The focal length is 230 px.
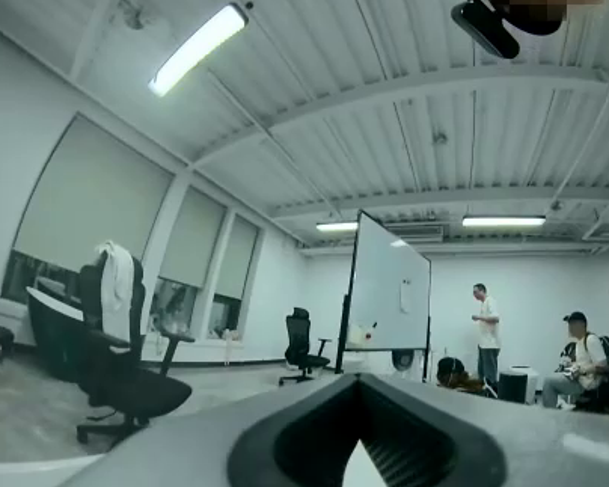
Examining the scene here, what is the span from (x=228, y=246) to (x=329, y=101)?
2.70m

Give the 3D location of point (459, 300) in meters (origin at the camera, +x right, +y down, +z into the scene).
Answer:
(2.545, 0.955, 3.133)

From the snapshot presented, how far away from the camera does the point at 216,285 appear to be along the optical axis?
3.49m

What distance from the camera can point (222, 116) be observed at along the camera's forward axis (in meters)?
2.33

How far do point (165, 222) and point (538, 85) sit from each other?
3997 mm

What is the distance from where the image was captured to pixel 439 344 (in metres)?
3.09

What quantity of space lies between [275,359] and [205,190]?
3149mm

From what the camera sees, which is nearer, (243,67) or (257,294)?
(243,67)

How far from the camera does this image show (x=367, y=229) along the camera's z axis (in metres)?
1.42

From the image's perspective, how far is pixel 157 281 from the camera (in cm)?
281.4

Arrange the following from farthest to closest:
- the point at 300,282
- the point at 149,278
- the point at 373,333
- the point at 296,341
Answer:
the point at 300,282
the point at 296,341
the point at 149,278
the point at 373,333

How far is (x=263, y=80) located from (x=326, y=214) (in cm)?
218.6

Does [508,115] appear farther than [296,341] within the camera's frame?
No

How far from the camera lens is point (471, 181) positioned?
2276 millimetres

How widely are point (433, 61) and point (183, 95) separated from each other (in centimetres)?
233.8

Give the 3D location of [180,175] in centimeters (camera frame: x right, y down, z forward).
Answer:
(-173.3, -93.3, 303.0)

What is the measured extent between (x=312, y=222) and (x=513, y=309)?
3.80 meters

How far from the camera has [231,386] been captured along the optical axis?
8.031 ft

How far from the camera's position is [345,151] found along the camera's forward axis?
246.7cm

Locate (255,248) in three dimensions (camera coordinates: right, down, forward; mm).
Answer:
(-884, 77, 4143)

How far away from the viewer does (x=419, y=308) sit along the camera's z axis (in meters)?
1.73

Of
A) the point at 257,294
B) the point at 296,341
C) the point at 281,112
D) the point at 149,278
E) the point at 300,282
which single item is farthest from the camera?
the point at 300,282

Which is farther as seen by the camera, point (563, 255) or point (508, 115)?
point (563, 255)
